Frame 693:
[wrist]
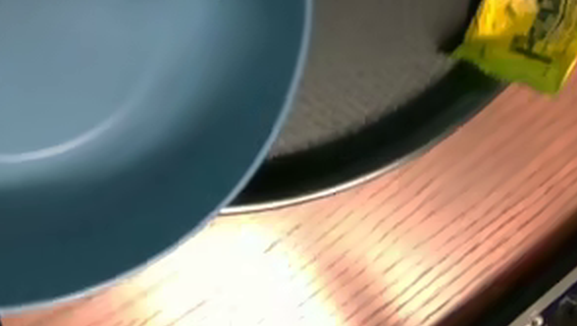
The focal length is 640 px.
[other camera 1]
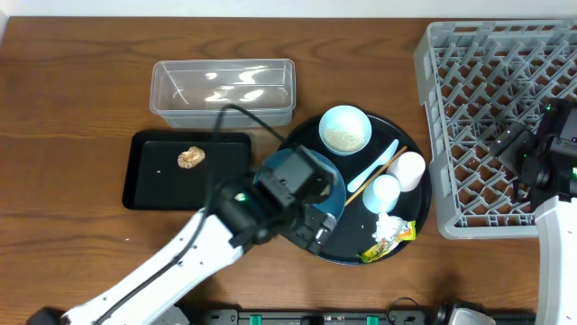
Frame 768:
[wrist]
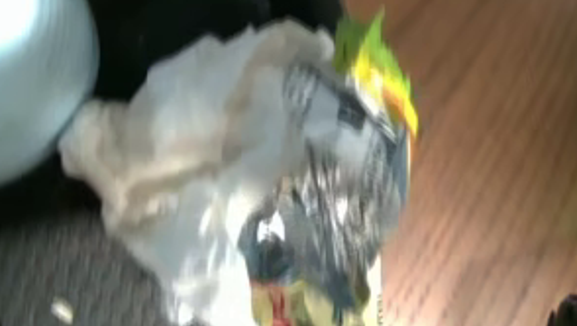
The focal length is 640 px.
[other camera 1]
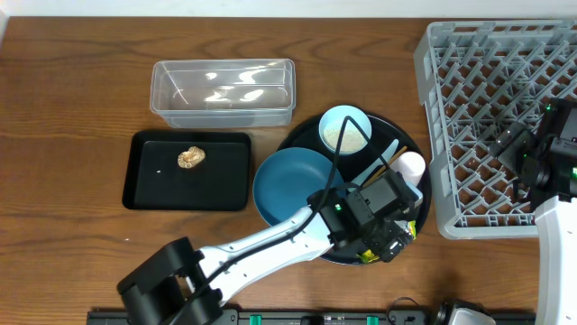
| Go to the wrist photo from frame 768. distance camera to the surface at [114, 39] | 18.5 centimetres |
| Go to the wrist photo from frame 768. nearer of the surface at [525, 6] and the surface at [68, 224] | The surface at [68, 224] |
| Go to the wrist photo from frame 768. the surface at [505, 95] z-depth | 22.6 centimetres |
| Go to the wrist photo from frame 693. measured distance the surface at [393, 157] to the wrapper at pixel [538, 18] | 8.2 centimetres |
